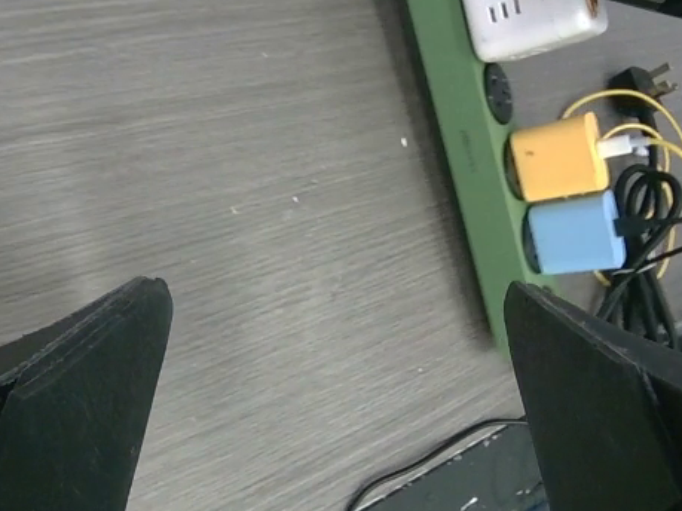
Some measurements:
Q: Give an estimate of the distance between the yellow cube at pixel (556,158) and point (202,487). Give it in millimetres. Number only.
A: 248
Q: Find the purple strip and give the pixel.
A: no purple strip visible
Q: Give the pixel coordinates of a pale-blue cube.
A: (574,232)
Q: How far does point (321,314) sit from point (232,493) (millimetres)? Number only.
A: 98
